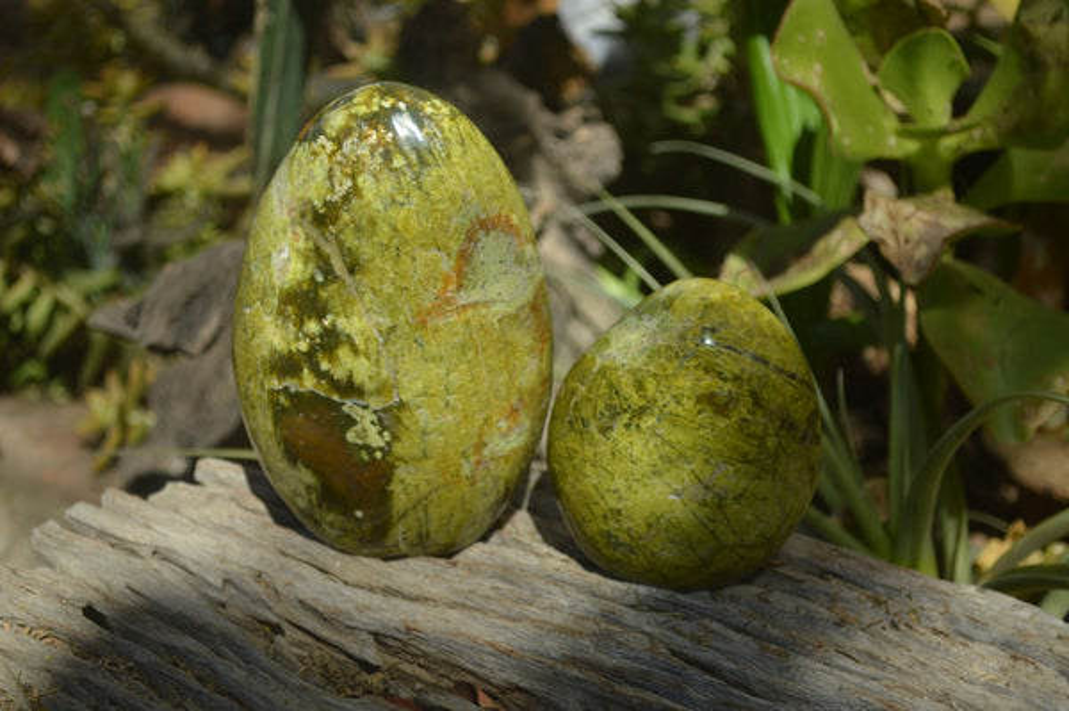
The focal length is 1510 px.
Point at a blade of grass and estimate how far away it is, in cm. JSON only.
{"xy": [843, 462], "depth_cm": 50.1}
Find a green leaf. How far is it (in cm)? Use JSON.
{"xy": [925, 75], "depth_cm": 48.4}
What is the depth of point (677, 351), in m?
0.415
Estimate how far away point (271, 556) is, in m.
0.450
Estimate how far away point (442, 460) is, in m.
0.426
